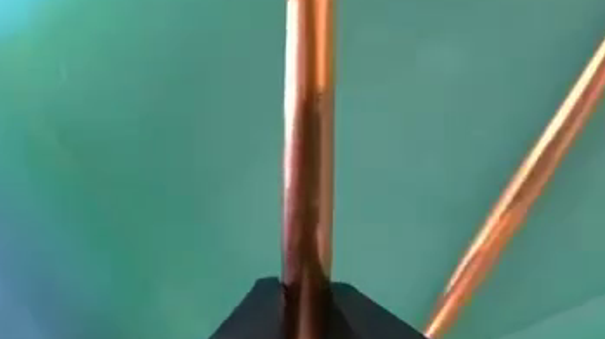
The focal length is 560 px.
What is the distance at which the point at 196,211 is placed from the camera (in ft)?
0.635

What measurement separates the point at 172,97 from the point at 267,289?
0.328ft

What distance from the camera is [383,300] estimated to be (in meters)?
0.190

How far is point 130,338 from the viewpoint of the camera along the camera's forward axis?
20.8 cm

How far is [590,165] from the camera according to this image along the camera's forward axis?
163mm

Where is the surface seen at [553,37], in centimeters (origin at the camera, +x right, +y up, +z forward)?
(6.5, 3.4, 15.5)

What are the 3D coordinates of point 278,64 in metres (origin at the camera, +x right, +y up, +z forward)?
(-0.008, 0.031, 0.171)

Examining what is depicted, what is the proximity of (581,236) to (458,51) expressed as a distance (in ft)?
0.216

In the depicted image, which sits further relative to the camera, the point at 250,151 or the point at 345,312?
the point at 250,151

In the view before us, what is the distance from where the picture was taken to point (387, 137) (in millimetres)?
172

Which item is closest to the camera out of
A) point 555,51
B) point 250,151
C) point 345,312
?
point 345,312

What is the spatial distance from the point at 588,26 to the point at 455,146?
0.045 m

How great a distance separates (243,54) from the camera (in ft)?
0.564

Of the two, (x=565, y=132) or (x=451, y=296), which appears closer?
(x=565, y=132)

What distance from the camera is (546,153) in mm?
164

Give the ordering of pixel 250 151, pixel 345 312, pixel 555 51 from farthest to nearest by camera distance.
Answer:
1. pixel 250 151
2. pixel 555 51
3. pixel 345 312

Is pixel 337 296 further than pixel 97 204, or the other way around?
pixel 97 204

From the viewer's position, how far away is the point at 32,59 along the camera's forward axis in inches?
7.13

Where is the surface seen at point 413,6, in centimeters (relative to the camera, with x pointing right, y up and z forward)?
(3.0, 4.4, 15.9)

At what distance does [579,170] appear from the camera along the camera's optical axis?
0.164m

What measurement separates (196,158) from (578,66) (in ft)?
0.376

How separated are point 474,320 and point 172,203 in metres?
0.109
